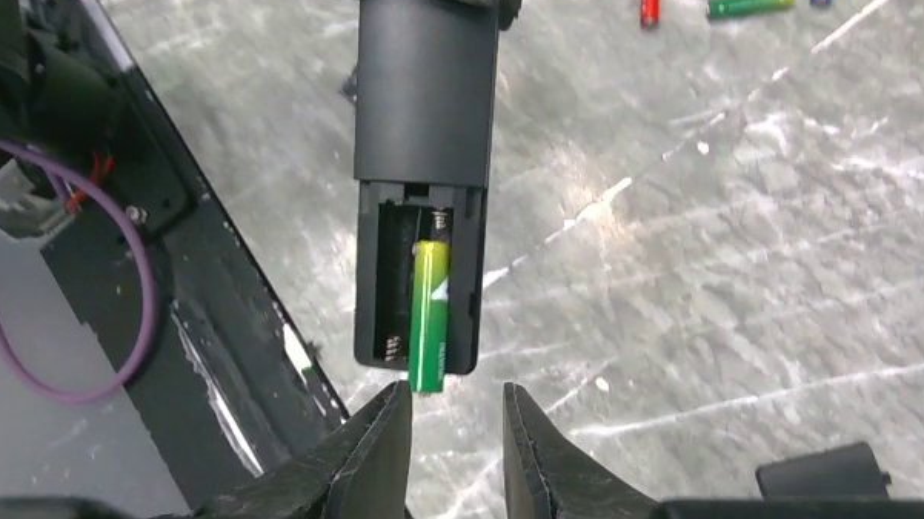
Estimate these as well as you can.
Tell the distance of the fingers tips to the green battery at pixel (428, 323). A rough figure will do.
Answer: 3 centimetres
